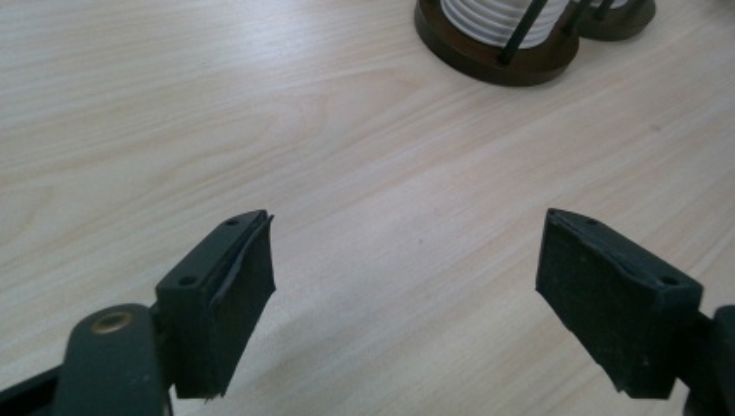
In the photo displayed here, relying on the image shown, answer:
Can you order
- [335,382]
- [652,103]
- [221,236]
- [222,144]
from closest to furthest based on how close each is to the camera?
[221,236] → [335,382] → [222,144] → [652,103]

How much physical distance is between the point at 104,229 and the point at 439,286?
13.5cm

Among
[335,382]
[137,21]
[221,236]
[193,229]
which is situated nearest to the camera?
[221,236]

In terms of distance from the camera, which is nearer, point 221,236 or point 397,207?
point 221,236

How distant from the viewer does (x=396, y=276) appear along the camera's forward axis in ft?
0.506

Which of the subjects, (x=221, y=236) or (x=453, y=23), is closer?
(x=221, y=236)

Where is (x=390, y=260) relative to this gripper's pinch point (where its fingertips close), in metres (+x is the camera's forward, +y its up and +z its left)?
(0.044, -0.014, 0.000)

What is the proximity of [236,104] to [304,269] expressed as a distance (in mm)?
94

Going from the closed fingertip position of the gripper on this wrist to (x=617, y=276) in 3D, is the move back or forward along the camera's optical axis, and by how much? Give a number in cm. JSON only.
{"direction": "back", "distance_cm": 4.3}

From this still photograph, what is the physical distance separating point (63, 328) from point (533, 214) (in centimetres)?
19.5

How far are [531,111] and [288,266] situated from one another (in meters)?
0.163

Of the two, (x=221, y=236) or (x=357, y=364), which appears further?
(x=357, y=364)

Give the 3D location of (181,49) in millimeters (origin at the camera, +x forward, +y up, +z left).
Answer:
(203, 86, 101)

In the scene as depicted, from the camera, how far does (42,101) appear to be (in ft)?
0.569

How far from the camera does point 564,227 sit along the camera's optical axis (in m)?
0.086

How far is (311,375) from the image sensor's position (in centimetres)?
13.1

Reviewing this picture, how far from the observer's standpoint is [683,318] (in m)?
0.063

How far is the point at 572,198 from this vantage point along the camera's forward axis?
188 mm

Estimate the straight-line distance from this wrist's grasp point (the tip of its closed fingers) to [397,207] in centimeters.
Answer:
5.8

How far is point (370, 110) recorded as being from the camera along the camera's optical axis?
0.653 ft

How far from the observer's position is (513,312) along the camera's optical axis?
153 mm

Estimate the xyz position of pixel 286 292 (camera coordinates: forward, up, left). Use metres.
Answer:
(0.145, -0.032, 0.031)

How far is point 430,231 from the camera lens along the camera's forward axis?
167 mm

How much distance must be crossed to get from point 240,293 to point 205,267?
0.033 feet

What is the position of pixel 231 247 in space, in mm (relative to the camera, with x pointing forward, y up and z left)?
(77, -8, 28)

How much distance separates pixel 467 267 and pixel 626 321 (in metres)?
0.092

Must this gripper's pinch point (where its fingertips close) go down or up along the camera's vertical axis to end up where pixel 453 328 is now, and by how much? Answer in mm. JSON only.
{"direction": "down", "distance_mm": 39}
